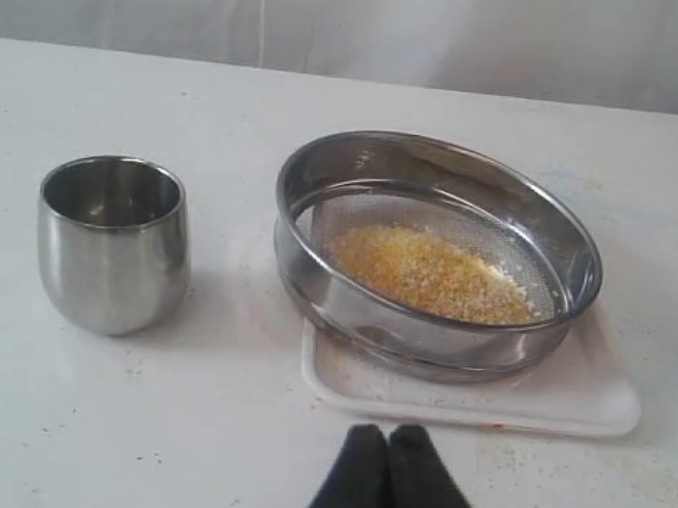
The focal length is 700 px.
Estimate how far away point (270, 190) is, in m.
0.52
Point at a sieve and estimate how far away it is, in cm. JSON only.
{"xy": [348, 180], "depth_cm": 50.1}
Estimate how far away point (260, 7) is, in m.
0.73
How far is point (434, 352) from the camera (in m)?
0.37
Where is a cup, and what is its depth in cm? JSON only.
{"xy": [109, 269], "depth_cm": 34.0}
